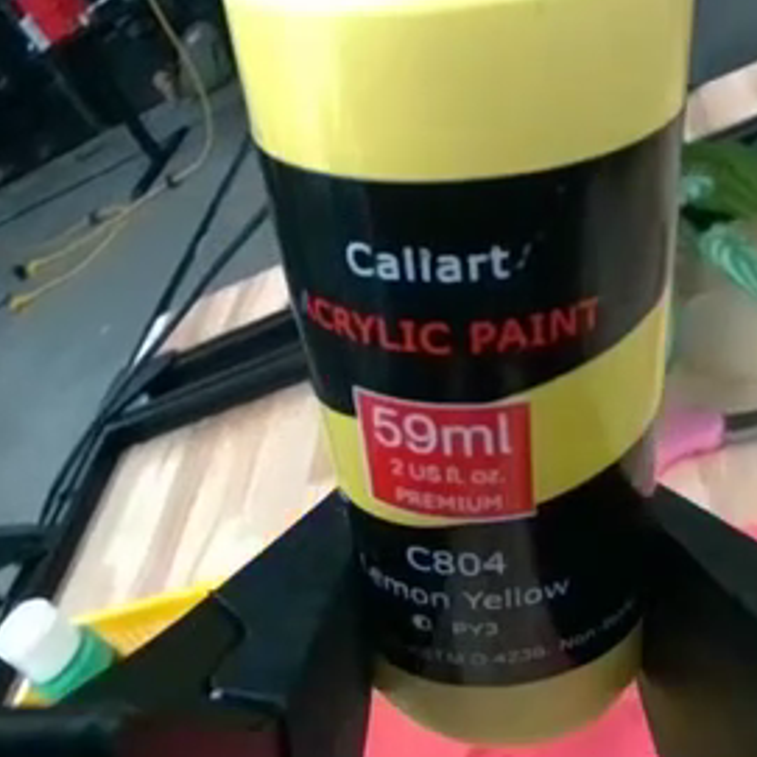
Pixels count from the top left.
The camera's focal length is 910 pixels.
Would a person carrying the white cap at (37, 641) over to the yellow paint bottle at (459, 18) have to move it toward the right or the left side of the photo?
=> right
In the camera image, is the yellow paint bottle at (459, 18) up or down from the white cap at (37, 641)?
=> up
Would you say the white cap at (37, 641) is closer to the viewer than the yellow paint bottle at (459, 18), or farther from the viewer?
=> farther
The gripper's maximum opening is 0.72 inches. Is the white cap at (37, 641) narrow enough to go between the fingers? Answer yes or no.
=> no
